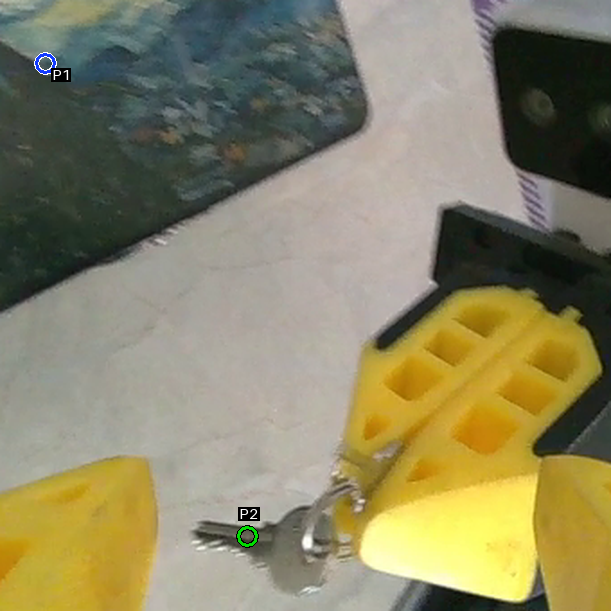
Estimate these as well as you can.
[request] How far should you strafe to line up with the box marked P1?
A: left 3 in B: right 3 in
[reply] A: left 3 in
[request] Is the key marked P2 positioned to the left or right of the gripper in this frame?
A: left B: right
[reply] A: left
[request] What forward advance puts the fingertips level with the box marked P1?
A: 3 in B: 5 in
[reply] B: 5 in
